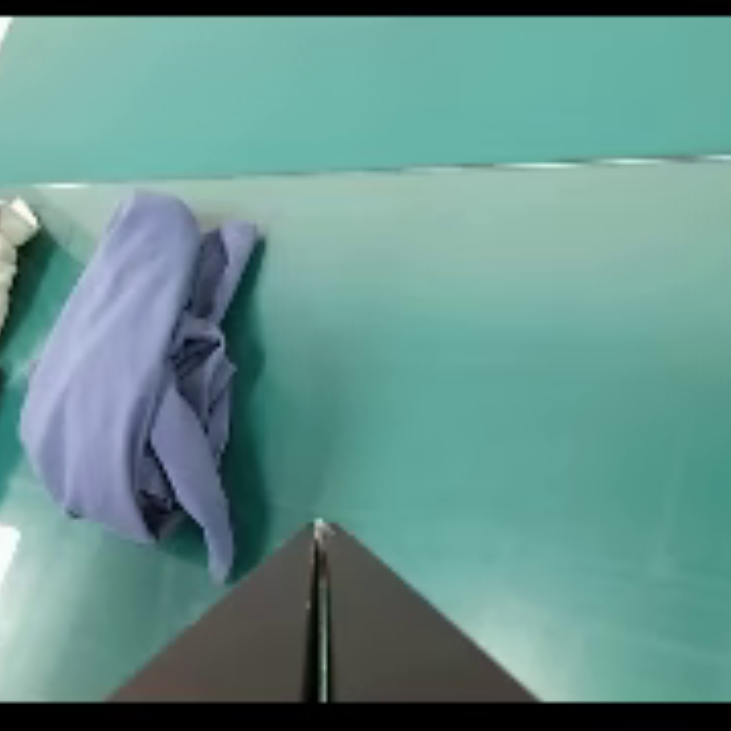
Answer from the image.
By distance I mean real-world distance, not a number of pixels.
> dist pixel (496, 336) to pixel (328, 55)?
33 cm.
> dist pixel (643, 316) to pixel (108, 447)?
34 cm.
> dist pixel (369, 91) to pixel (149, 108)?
24 cm.
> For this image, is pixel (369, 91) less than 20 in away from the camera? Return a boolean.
False
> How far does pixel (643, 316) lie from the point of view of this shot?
58 cm.
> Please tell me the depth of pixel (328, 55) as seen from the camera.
81 cm.
